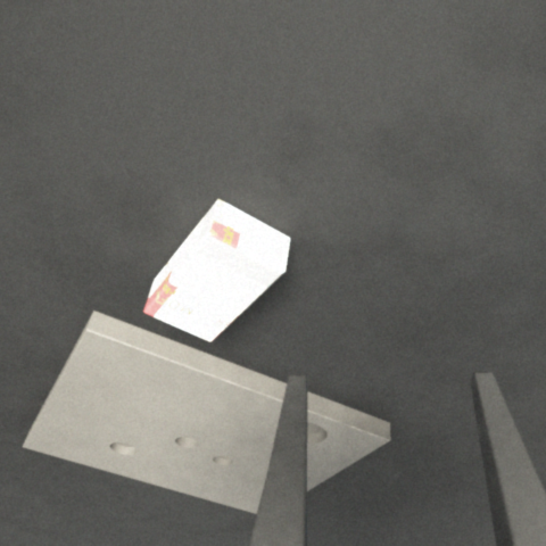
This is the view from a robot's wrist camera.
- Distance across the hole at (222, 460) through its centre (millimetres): 10 mm
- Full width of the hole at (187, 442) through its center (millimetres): 12 mm
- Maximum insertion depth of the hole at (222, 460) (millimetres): 3 mm
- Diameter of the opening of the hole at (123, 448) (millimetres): 14 mm
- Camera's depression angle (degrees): 42 deg
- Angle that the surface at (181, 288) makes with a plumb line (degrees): 90 deg
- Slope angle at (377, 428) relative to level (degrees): 89 deg
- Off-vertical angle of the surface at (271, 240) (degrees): 0 deg
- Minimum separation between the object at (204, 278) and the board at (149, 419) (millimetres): 32 mm
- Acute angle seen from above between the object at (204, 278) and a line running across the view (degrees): 58 deg
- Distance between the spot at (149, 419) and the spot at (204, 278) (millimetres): 120 mm
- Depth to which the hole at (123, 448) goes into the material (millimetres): 4 mm
